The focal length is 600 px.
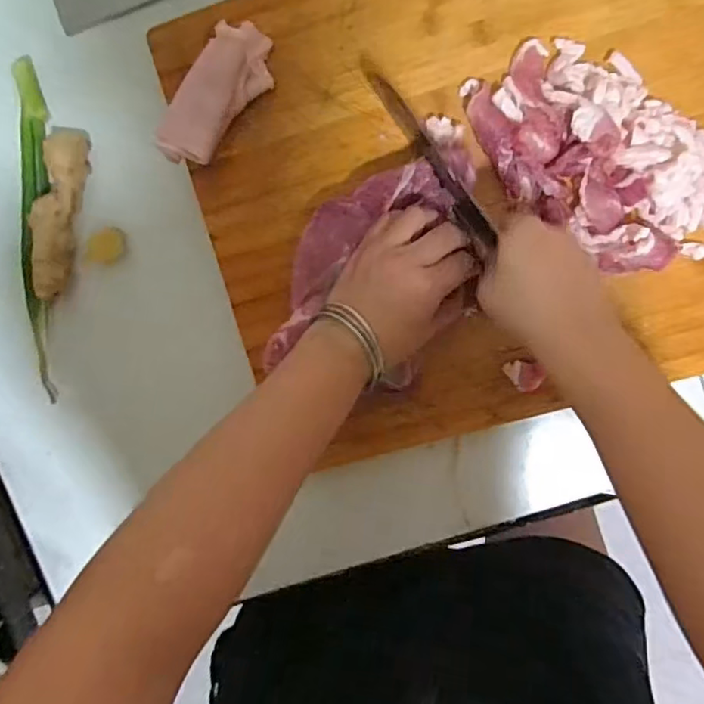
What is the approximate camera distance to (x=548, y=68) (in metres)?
0.41

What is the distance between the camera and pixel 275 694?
581mm

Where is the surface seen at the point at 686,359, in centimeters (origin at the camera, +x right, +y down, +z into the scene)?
(24.9, 0.4, 44.7)

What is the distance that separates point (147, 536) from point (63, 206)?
0.992 ft

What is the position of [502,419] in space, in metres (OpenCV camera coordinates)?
(0.117, 0.050, 0.474)

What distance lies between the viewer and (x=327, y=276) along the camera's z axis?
43.3 centimetres

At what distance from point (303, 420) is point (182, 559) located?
0.330 feet

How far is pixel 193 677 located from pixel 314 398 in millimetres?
583

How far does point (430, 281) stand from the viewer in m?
0.38

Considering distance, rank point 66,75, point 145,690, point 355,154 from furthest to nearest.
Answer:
point 66,75 > point 355,154 > point 145,690

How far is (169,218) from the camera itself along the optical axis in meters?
0.51

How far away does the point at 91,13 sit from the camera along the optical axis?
0.47 metres

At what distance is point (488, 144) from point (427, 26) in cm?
9.7

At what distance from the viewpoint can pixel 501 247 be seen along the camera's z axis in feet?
1.19

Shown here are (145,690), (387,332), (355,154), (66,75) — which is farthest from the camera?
(66,75)

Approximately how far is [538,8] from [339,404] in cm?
31.0

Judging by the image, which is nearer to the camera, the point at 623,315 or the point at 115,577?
the point at 115,577

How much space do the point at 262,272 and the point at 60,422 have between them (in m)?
0.25

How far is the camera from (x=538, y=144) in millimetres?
407

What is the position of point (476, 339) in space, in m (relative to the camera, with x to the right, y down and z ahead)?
(0.096, -0.012, 0.468)

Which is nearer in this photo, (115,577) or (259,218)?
(115,577)

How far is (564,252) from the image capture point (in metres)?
0.34

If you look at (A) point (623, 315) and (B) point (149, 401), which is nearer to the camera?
(A) point (623, 315)
